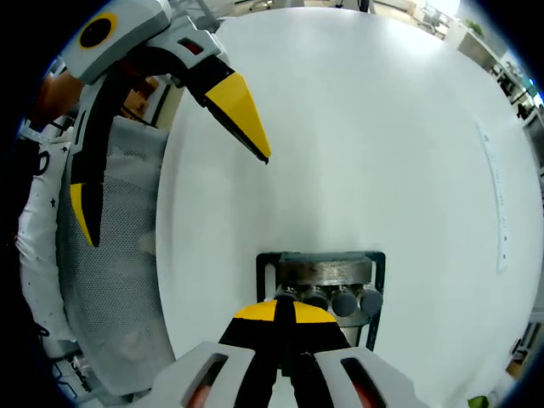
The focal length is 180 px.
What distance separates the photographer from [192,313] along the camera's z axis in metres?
0.198

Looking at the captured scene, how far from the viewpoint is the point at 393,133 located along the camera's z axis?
183 mm

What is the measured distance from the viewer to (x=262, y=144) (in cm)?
8.3

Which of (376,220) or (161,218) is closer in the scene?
(376,220)

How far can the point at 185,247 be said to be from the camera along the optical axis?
0.678 ft

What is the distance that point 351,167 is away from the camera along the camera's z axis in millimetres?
187

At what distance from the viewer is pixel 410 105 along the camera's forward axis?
7.16 inches

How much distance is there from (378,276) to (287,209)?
0.408ft

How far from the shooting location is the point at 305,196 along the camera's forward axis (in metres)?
0.191

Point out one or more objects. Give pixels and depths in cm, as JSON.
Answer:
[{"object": "vials", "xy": [316, 299], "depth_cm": 12.0}]

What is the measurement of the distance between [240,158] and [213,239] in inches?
4.00

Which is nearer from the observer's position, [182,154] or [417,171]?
[417,171]

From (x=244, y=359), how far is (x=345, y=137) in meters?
0.223

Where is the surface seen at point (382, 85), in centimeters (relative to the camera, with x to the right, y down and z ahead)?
(15.5, -20.3, 19.1)

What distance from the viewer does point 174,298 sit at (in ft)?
0.667

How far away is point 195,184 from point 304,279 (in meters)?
0.177

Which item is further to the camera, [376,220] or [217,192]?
[217,192]

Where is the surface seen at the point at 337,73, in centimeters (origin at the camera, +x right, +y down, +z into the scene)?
(8.5, -22.0, 20.2)
